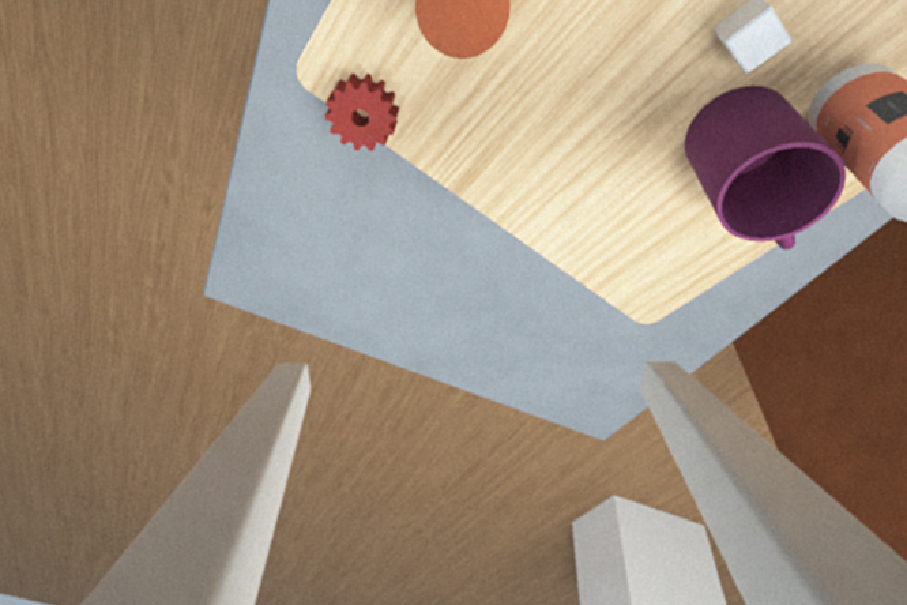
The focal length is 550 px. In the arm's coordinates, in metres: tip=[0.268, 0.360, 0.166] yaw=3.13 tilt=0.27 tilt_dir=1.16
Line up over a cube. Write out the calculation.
Cube: pixel (752, 33)
Where the gripper would land: (491, 15)
Gap right in the image ≈ 0.165 m
Gap up in the image ≈ -0.018 m
Image right, in the arm's axes = (cos(yaw), sin(yaw)) = (cos(3.13), sin(3.13)) = (-1.000, 0.012)
Image up, in the arm's axes = (-sin(yaw), cos(yaw)) = (-0.012, -1.000)
Move = gap right × image right + gap up × image up = 0.165 × (-1.000, 0.012) + (-0.018) × (-0.012, -1.000) = (-0.165, 0.020) m
Target = tip + move = (0.268, 0.360) + (-0.165, 0.020) = (0.103, 0.380) m
Distance to move = √((-0.165)² + 0.020²) = 0.166 m
Lined up to begin with (within 0.02 m)? 0.166 ≥ 0.02, so no
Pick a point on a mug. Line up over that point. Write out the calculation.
Mug: pixel (772, 180)
Where the gripper would land: (491, 15)
Gap right in the image ≈ 0.219 m
Gap up in the image ≈ -0.121 m
Image right, in the arm's axes = (cos(yaw), sin(yaw)) = (cos(3.13), sin(3.13)) = (-1.000, 0.012)
Image up, in the arm's axes = (-sin(yaw), cos(yaw)) = (-0.012, -1.000)
Move = gap right × image right + gap up × image up = 0.219 × (-1.000, 0.012) + (-0.121) × (-0.012, -1.000) = (-0.218, 0.124) m
Target = tip + move = (0.268, 0.360) + (-0.218, 0.124) = (0.050, 0.484) m
Distance to move = √((-0.218)² + 0.124²) = 0.251 m
Lined up to begin with (within 0.02 m)? 0.251 ≥ 0.02, so no
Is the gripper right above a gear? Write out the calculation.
Gear: pixel (357, 123)
Where the gripper would land: (491, 15)
Gap right in the image ≈ -0.098 m
Gap up in the image ≈ -0.097 m
Image right, in the arm's axes = (cos(yaw), sin(yaw)) = (cos(3.13), sin(3.13)) = (-1.000, 0.012)
Image up, in the arm's axes = (-sin(yaw), cos(yaw)) = (-0.012, -1.000)
Move = gap right × image right + gap up × image up = -0.098 × (-1.000, 0.012) + (-0.097) × (-0.012, -1.000) = (0.099, 0.096) m
Target = tip + move = (0.268, 0.360) + (0.099, 0.096) = (0.367, 0.456) m
Distance to move = √(0.099² + 0.096²) = 0.138 m
Lined up (within 0.02 m)? 0.138 ≥ 0.02, so no
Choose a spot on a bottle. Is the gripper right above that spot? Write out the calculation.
Bottle: pixel (876, 134)
Where the gripper would land: (491, 15)
Gap right in the image ≈ 0.239 m
Gap up in the image ≈ -0.060 m
Image right, in the arm's axes = (cos(yaw), sin(yaw)) = (cos(3.13), sin(3.13)) = (-1.000, 0.012)
Image up, in the arm's axes = (-sin(yaw), cos(yaw)) = (-0.012, -1.000)
Move = gap right × image right + gap up × image up = 0.239 × (-1.000, 0.012) + (-0.060) × (-0.012, -1.000) = (-0.238, 0.063) m
Target = tip + move = (0.268, 0.360) + (-0.238, 0.063) = (0.030, 0.423) m
Distance to move = √((-0.238)² + 0.063²) = 0.246 m
Lined up (within 0.02 m)? 0.246 ≥ 0.02, so no
